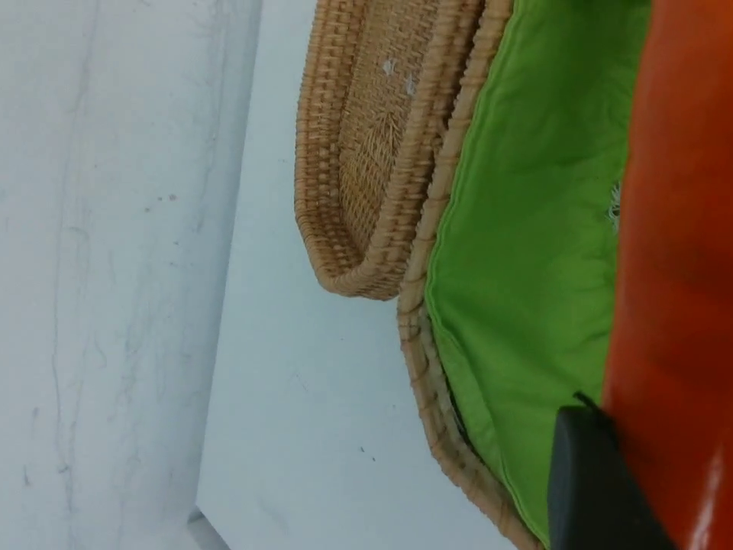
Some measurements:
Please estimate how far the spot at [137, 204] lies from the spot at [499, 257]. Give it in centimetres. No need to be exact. ~36 centimetres
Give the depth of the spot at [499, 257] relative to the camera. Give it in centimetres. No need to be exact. ~24 centimetres
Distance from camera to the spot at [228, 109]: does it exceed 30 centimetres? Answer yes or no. yes
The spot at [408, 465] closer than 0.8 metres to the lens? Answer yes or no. yes
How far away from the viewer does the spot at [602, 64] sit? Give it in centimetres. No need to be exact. ~22 centimetres
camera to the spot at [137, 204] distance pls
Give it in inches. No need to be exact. ~21 inches
